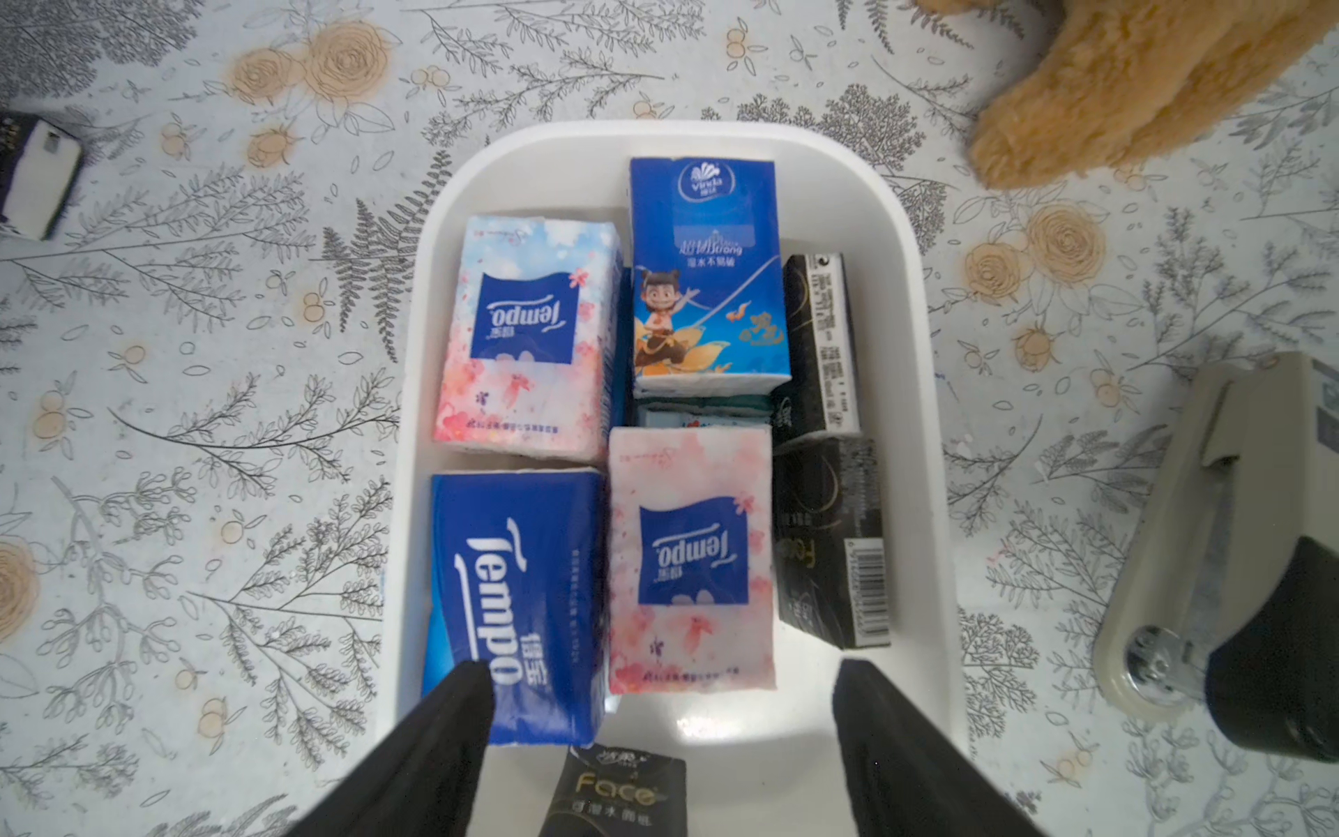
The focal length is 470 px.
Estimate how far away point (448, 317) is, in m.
0.152
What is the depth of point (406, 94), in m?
0.231
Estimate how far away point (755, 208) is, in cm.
15.9
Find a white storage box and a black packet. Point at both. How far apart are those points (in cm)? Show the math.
White storage box: at (921, 406), depth ≈ 14.6 cm
Black packet: at (616, 792), depth ≈ 15.3 cm
Difference in the image plane ≈ 15.2 cm
Depth difference = 15.3 - 14.6 = 0.7 cm
Distance = sqrt(difference in the image plane^2 + depth difference^2) = sqrt(15.2^2 + 0.7^2) = 15.2 cm
